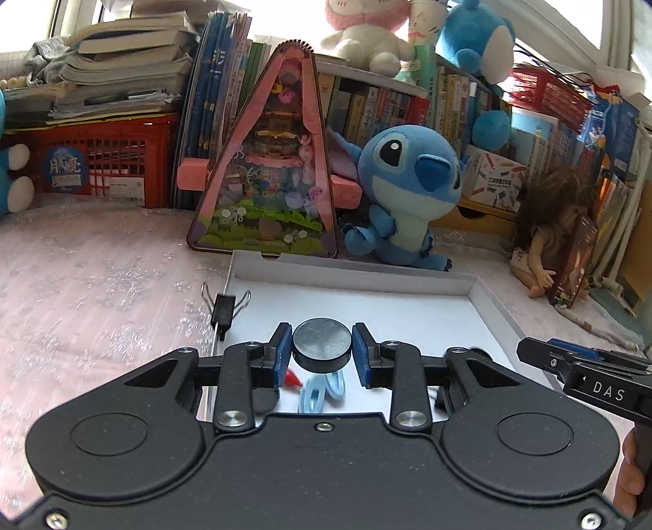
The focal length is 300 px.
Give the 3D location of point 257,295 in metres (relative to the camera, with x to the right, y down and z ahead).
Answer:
(-0.065, 0.037, 0.288)

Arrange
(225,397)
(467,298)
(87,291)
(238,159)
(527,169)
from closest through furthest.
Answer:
(225,397)
(87,291)
(238,159)
(467,298)
(527,169)

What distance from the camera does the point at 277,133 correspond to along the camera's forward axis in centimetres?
30.9

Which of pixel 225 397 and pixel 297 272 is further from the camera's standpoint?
pixel 297 272

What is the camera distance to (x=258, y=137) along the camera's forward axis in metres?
0.307

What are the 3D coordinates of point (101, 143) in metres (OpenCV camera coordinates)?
(-0.317, -0.161, 0.324)

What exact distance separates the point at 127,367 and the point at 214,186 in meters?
0.207

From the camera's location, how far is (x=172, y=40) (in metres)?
0.269

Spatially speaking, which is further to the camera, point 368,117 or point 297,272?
point 368,117

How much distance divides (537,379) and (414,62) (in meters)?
0.504

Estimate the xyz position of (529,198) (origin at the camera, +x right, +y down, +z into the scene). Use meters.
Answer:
(0.375, -0.107, 0.456)

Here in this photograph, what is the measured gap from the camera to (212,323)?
20.3 centimetres

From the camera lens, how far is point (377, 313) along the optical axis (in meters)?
0.307

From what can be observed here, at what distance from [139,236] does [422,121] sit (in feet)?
1.393

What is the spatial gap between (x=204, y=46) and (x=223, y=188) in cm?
20.7

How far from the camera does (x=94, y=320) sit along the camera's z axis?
203 mm

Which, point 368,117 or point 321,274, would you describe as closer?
point 321,274

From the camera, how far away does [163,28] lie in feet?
0.843

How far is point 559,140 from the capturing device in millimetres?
472

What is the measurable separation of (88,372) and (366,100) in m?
0.482

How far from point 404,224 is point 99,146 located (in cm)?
44.0

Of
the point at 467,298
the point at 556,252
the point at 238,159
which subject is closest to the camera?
the point at 238,159

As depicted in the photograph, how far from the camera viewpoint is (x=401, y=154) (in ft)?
1.100
